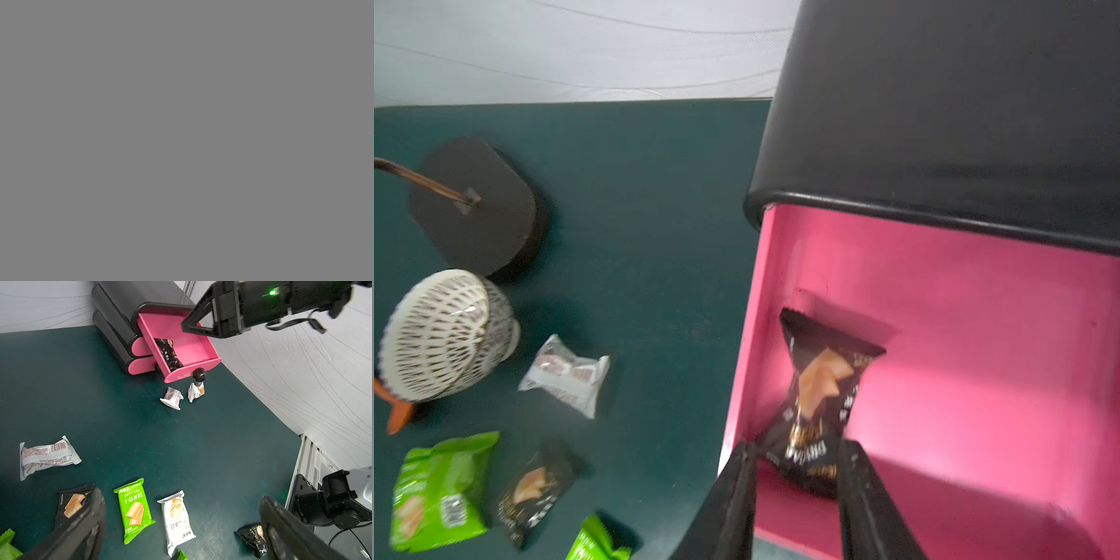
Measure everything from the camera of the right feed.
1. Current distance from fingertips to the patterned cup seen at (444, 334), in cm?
~40.4 cm
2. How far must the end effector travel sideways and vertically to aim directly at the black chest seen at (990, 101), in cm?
8.9 cm to the right; 9.1 cm up
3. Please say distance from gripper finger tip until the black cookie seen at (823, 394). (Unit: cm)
~7.1 cm
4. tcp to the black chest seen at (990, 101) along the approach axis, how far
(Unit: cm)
~9.8 cm
